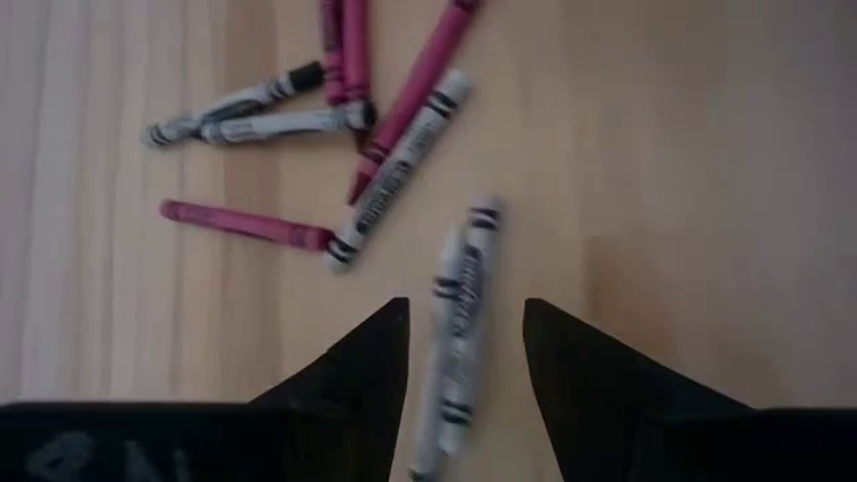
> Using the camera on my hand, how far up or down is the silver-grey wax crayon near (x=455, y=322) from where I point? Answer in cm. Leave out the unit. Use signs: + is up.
-1.4
